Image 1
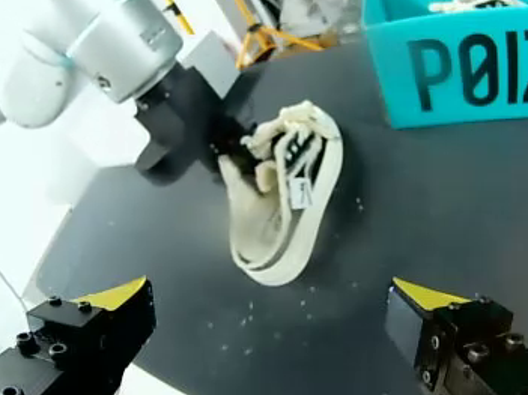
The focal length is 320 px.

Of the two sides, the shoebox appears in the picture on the right.
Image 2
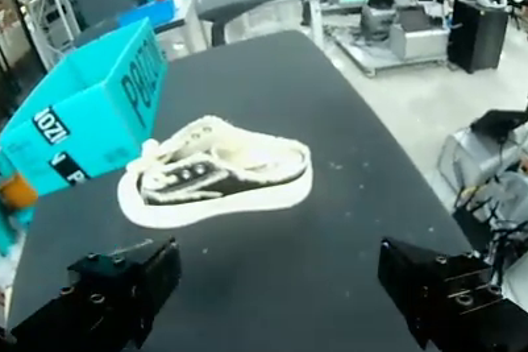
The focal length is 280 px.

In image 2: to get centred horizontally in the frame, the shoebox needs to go right.
